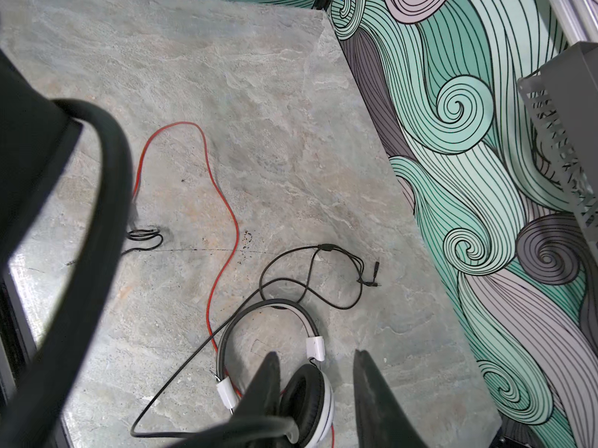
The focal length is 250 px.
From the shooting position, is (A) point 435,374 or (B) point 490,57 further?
(A) point 435,374

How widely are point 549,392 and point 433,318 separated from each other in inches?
10.40

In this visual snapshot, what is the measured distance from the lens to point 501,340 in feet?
1.87

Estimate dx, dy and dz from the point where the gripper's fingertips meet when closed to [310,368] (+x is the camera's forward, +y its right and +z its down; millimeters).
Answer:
(301, 13, 162)

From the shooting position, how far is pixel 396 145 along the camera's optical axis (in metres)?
0.65

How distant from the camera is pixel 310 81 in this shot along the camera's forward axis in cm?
60.6

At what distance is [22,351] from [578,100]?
0.70m

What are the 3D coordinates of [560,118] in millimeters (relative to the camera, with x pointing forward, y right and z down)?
(276, 311, -118)

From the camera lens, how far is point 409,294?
580 millimetres

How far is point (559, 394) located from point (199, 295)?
0.75m

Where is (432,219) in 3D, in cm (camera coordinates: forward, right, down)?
(62.9, 34.7, -1.1)

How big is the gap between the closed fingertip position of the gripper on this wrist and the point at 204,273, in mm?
363

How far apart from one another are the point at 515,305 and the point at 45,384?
2.359 feet

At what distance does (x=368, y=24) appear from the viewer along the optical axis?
2.031 feet

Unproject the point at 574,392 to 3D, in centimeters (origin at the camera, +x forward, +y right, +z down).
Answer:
(47.3, 55.7, 32.0)

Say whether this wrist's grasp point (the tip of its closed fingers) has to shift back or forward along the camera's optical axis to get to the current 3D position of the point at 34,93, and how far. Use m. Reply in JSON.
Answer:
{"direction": "back", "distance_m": 0.021}

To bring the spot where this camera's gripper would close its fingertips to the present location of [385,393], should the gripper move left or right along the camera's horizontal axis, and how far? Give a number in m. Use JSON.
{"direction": "right", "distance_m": 0.019}

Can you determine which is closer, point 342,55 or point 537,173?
point 537,173

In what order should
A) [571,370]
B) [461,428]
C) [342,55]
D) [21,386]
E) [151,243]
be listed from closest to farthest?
[21,386], [151,243], [571,370], [461,428], [342,55]

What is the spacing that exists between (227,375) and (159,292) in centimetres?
15.2

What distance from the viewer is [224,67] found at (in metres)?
0.52

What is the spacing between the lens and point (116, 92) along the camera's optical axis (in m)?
0.43

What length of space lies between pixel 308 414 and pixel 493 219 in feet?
1.65

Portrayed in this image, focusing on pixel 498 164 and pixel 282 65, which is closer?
pixel 498 164

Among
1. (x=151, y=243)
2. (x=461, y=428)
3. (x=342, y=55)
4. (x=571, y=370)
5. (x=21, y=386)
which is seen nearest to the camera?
(x=21, y=386)

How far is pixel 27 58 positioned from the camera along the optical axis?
39.5cm

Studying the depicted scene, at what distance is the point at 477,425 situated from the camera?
57.5cm
